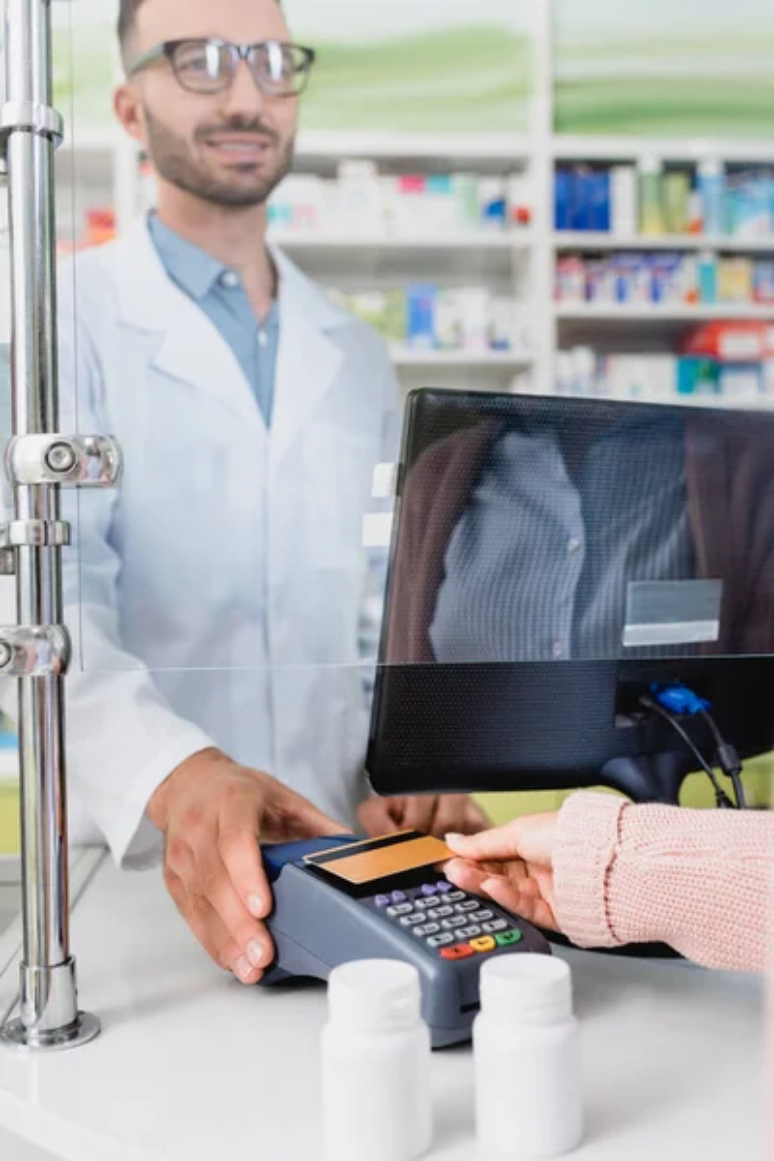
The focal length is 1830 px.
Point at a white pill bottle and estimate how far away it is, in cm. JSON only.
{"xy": [527, 1059], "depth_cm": 85.9}
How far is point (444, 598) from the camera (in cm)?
117.7
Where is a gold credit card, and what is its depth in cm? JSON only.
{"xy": [382, 858], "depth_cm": 107.4}
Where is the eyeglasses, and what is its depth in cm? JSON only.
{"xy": [227, 60], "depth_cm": 125.4}
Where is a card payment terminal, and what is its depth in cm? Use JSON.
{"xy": [389, 922], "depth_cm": 99.4}
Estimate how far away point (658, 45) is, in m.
1.426
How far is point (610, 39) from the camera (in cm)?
142.0
